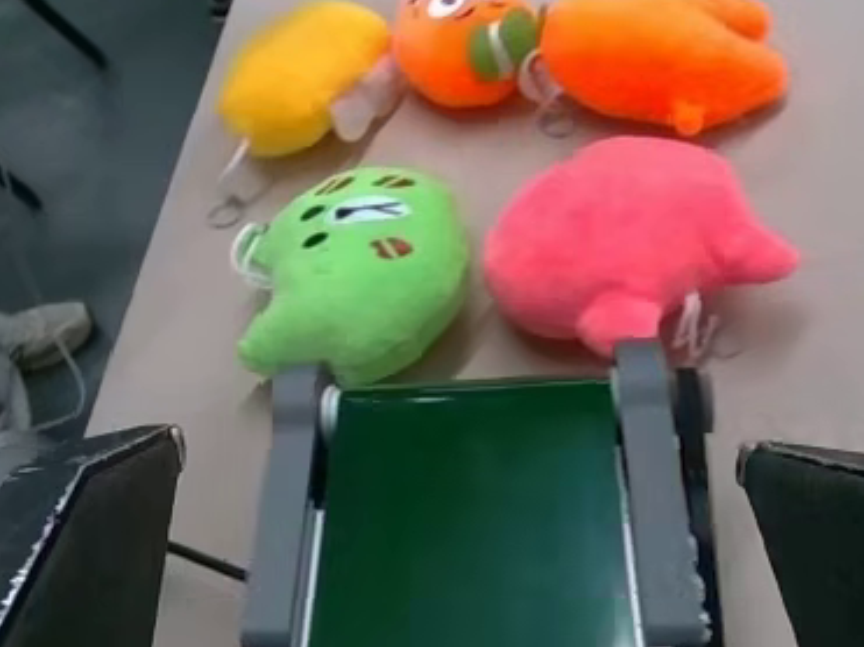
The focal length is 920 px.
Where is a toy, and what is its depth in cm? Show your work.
Position in the image: (634, 226)
Endpoints: (494, 299), (740, 187)
Span in the image = √((740 − 494)² + (299 − 187)²) = 270 px
Physical span ≈ 9.5 cm
Depth = focal length × physical span ÷ span in the image = 920 × 9.5 ÷ 270 = 32.4 cm
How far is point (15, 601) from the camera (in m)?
0.062
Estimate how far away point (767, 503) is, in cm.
9.6
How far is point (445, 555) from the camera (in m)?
0.240
